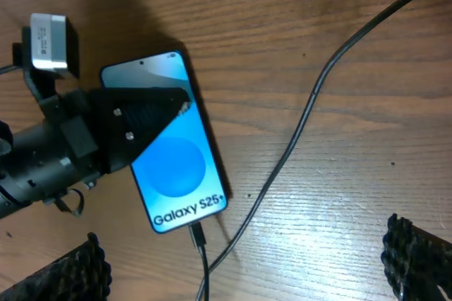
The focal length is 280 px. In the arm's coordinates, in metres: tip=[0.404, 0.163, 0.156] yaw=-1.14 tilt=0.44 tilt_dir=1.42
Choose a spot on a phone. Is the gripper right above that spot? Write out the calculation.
Phone: at (175, 169)
Spot straight below the gripper: (306, 160)
Gap right in the picture ≈ -0.113 m
Gap up in the picture ≈ -0.012 m
Picture right, in the arm's axes = (cos(yaw), sin(yaw)) = (cos(-1.14), sin(-1.14)) = (0.418, -0.909)
Picture up, in the arm's axes = (-sin(yaw), cos(yaw)) = (0.909, 0.418)
Move = gap right * picture right + gap up * picture up = -0.113 * (0.418, -0.909) + (-0.012) * (0.909, 0.418) = (-0.058, 0.098) m
Goal = tip + move = (0.404, 0.163) + (-0.058, 0.098) = (0.346, 0.261) m
Distance to move = sqrt((-0.058)^2 + 0.098^2) = 0.114 m
Lined up (within 0.02 m)? 0.114 >= 0.02, so no
